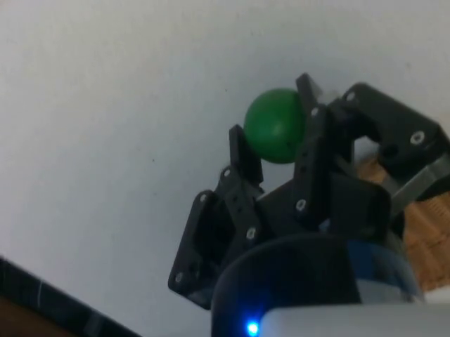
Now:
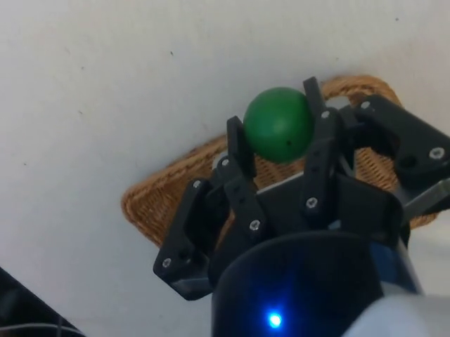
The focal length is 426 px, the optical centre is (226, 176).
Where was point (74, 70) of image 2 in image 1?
[148, 162]
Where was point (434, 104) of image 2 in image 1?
out of view
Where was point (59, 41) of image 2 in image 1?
[131, 141]
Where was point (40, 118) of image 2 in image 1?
[122, 201]
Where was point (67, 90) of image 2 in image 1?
[143, 178]
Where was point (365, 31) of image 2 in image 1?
[424, 98]
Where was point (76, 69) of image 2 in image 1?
[149, 161]
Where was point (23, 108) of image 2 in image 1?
[107, 195]
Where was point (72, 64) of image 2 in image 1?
[145, 158]
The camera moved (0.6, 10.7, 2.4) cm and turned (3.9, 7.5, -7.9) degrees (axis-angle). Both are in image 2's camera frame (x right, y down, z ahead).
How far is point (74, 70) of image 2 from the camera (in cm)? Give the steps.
Same point in image 1: (148, 162)
Lens distortion: small
With the camera's turn undone = (148, 162) rotated by (-3.9, -7.5, 7.9) degrees = (90, 176)
Parallax in y = 176 - 70 = 106 px
Pixels from centre = 176 - 176 = 0 px
Depth = (focal length × move down - pixels from centre × move ahead) / parallax = (426 × 10.7 - 0 × 2.4) / 106 = (4558.2 - 0) / 106 = 4558.2 / 106 = 43.0 cm
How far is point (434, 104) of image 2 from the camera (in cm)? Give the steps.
Same point in image 1: out of view, so can't triangulate
Depth ≈ 41.8 cm
